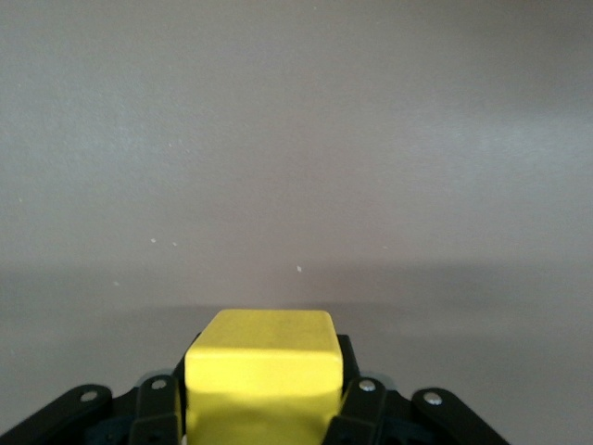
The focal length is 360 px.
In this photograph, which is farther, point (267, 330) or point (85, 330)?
point (85, 330)

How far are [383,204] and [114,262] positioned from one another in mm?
168

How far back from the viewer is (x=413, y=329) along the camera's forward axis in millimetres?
225

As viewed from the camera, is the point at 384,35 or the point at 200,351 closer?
the point at 200,351

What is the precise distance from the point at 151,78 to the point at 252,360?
181 mm

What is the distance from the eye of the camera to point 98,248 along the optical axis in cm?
21.6

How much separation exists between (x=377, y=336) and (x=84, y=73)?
23.9 cm

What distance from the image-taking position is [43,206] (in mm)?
214

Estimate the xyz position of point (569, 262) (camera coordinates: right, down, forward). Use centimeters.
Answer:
(17.3, 2.5, 22.7)

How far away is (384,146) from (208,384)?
0.547 ft

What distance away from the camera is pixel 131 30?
21.2cm

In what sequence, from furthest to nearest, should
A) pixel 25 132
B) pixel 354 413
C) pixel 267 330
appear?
pixel 25 132
pixel 267 330
pixel 354 413

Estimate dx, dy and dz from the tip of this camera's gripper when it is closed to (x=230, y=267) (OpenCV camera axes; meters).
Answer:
(-0.031, -0.033, 0.056)

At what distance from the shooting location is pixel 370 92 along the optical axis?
219 mm

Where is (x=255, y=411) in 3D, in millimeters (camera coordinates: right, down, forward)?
(-14, 59, 112)

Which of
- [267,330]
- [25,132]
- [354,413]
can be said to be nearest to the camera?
[354,413]

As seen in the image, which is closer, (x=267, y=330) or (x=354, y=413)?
(x=354, y=413)

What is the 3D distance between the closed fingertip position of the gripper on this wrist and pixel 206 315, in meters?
0.073

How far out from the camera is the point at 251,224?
21.9 cm

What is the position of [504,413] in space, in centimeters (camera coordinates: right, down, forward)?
(13.3, 12.3, 22.9)

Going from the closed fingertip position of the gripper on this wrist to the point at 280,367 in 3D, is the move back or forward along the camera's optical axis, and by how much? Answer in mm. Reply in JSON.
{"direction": "back", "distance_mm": 52}

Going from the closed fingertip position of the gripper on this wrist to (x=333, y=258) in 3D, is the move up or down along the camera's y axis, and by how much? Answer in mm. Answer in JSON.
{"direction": "up", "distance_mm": 39}

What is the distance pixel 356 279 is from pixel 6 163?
222 millimetres

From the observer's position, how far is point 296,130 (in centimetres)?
21.8

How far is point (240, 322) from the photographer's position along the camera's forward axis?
0.139m

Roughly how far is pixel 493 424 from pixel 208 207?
0.748 ft

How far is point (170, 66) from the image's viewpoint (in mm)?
214
